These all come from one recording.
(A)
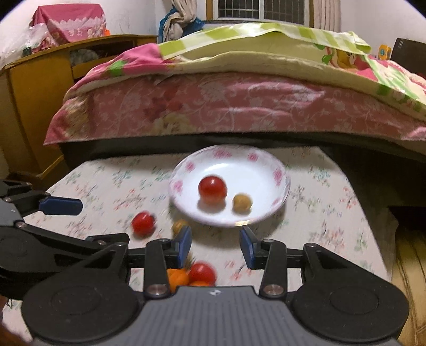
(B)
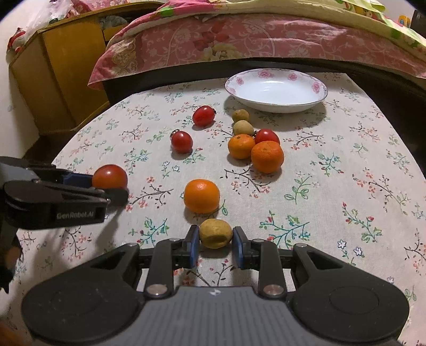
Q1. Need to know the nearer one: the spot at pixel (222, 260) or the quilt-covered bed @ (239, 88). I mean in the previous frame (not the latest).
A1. spot at pixel (222, 260)

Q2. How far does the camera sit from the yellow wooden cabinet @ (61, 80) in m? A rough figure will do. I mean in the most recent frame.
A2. 0.59

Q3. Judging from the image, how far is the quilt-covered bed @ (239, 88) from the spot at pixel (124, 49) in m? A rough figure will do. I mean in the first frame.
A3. 1.31

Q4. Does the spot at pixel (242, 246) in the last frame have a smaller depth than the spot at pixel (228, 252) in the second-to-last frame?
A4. yes

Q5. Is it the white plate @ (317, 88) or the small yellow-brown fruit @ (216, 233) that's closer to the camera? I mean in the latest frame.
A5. small yellow-brown fruit

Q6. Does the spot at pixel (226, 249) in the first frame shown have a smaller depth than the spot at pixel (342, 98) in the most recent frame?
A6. yes

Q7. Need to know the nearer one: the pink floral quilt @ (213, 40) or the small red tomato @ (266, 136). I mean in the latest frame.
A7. small red tomato

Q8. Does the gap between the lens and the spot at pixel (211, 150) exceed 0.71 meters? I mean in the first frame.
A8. no

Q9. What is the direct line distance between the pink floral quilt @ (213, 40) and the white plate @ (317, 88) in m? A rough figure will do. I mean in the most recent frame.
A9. 0.24

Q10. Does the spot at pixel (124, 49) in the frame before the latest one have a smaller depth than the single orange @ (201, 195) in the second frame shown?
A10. no

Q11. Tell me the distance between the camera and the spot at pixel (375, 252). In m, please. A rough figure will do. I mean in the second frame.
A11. 0.13

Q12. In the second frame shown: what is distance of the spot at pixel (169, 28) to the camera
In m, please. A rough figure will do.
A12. 0.36

